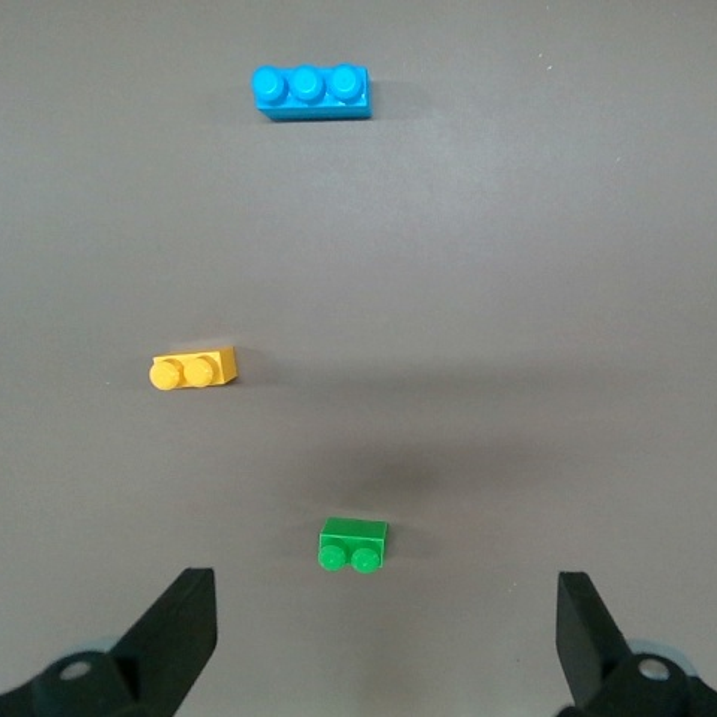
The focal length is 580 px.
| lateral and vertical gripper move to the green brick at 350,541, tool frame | Left 6cm / down 14cm |
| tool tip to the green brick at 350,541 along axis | 39cm |
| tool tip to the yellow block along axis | 36cm |
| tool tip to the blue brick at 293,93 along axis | 34cm |
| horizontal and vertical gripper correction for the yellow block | Left 19cm / up 3cm |
